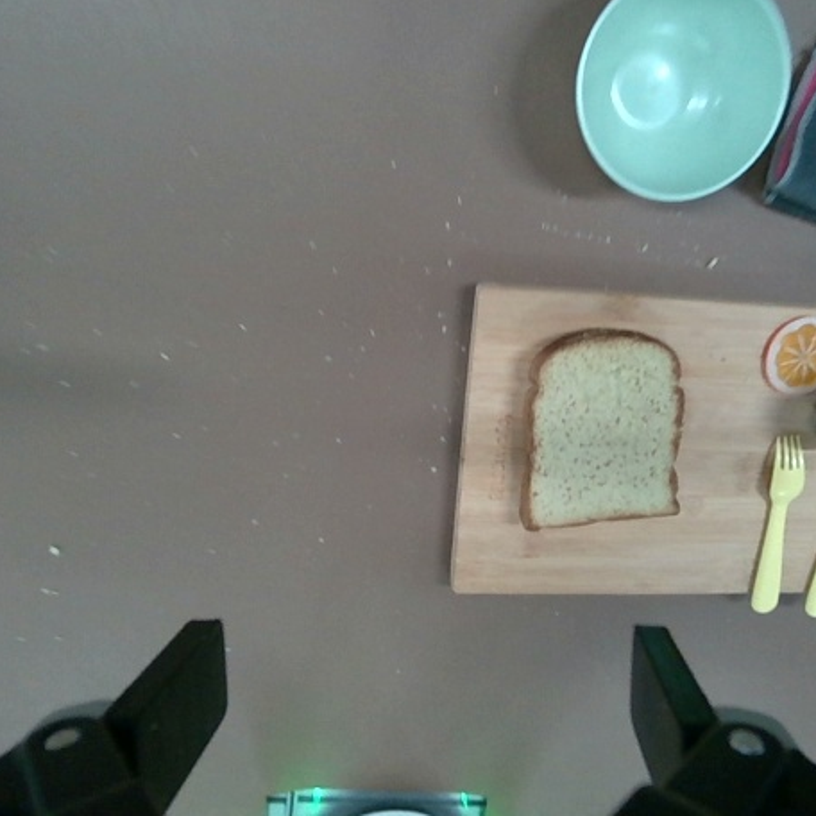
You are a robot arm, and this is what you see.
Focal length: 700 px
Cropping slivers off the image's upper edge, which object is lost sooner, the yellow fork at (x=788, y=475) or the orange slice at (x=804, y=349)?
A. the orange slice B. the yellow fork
A.

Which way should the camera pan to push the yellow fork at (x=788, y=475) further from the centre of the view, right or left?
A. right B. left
B.

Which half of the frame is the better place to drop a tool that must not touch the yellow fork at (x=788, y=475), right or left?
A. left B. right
A.

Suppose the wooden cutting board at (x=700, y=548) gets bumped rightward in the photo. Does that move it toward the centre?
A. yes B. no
B.

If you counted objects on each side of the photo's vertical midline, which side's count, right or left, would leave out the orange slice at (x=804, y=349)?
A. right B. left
B.

